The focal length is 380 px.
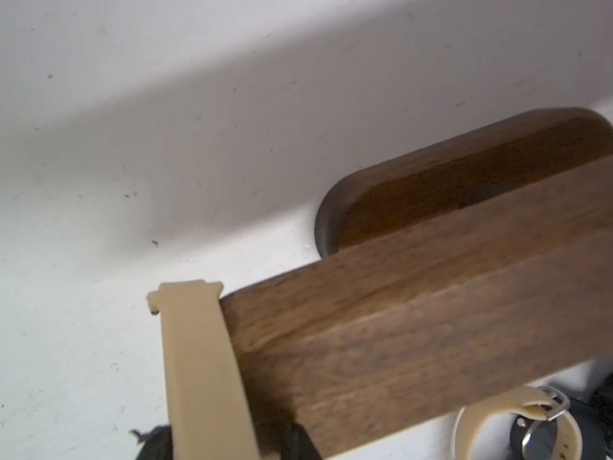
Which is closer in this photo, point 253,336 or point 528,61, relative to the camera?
point 253,336

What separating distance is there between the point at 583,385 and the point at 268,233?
194mm

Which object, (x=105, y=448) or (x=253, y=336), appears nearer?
(x=253, y=336)

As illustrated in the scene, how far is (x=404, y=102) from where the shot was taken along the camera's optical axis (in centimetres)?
17.2

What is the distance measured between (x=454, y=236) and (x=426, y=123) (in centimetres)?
8.3

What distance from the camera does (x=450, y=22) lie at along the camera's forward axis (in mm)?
170

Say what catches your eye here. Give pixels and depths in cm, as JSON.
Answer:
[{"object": "stand", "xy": [518, 277], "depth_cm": 10.5}, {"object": "beige watch", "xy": [200, 376], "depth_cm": 8.1}]

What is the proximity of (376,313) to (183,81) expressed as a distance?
0.354 ft

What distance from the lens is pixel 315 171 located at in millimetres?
167

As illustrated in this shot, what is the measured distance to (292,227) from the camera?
0.170 metres

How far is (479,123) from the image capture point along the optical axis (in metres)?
0.184

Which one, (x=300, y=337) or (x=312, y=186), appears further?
(x=312, y=186)

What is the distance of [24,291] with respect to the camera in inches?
5.57

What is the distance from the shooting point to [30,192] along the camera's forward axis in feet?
0.441

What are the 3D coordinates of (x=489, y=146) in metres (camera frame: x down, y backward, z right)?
(-0.032, -0.175, 0.072)

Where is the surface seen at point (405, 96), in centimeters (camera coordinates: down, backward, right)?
(-5.2, -17.1, 3.9)

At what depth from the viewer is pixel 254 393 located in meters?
0.092

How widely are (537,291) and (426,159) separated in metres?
0.076
